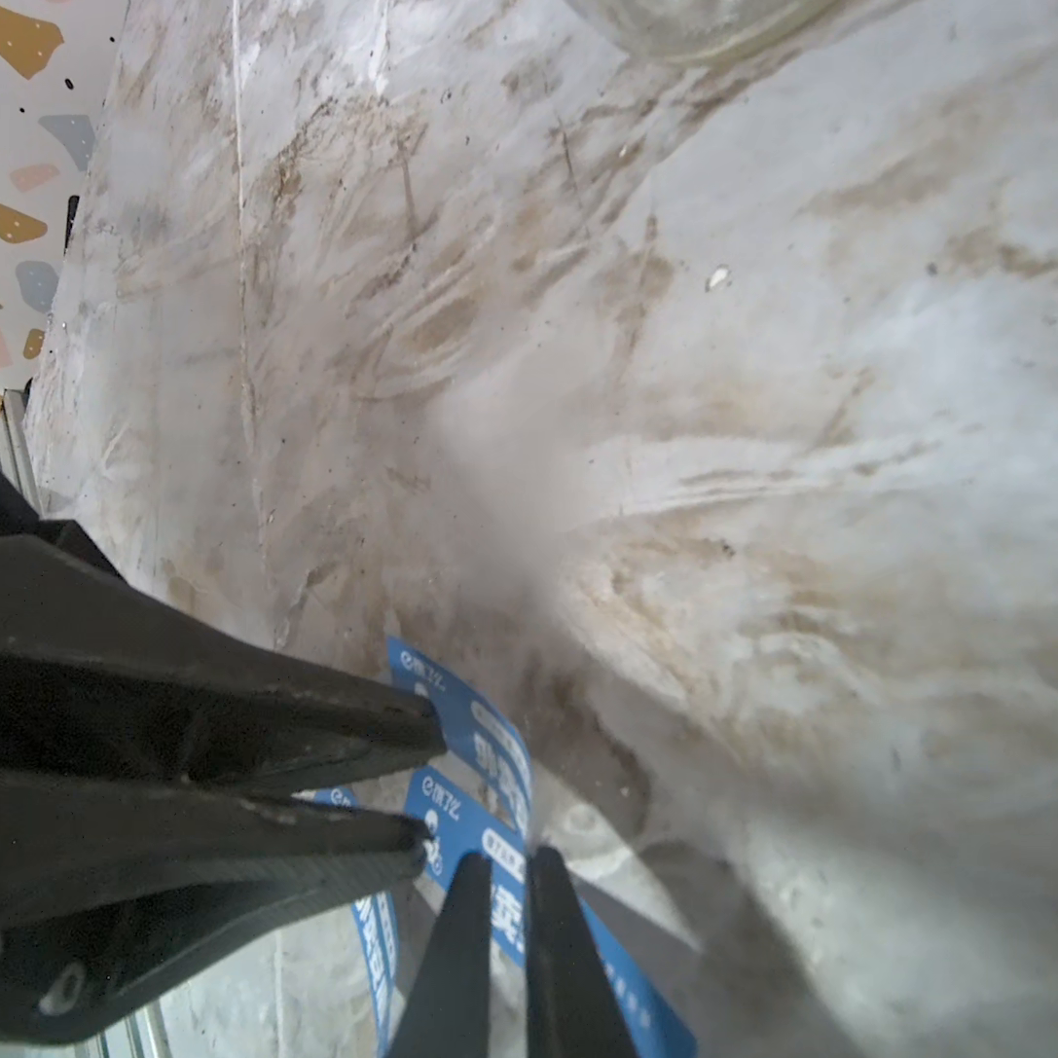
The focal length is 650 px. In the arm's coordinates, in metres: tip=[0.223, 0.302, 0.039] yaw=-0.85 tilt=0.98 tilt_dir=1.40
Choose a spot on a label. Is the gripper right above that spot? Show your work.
Label: at (503, 771)
Where the gripper would land: (610, 855)
Offset right in the image ≈ -0.023 m
Offset up in the image ≈ 0.011 m
Image right, in the arm's axes = (cos(yaw), sin(yaw)) = (cos(-0.85), sin(-0.85)) = (0.660, -0.751)
Image up, in the arm's axes = (-sin(yaw), cos(yaw)) = (0.751, 0.660)
Move = offset right × image right + offset up × image up = -0.023 × (0.660, -0.751) + 0.011 × (0.751, 0.660) = (-0.007, 0.025) m
Goal = tip + move = (0.223, 0.302) + (-0.007, 0.025) = (0.216, 0.327) m
Distance to move = √((-0.007)² + 0.025²) = 0.026 m
Lined up (within 0.02 m)? 0.026 ≥ 0.02, so no
